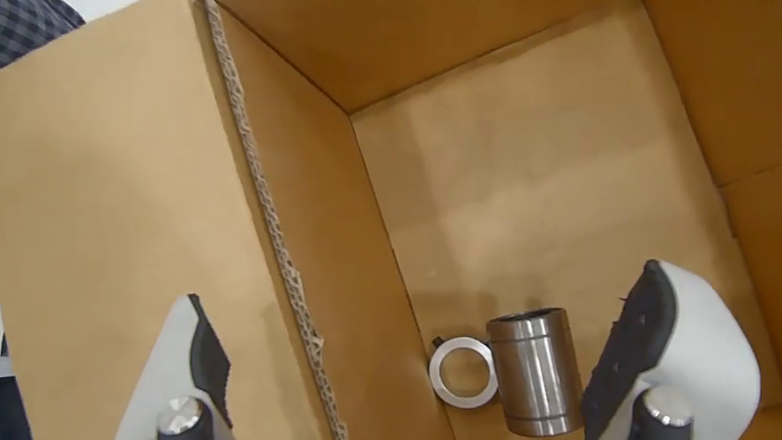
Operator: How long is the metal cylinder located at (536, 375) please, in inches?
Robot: 2.9 inches, roughly.
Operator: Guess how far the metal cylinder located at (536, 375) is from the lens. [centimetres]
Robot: Roughly 24.4 centimetres from the viewpoint.
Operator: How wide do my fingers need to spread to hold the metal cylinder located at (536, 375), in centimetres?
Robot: It's about 4.8 centimetres across.
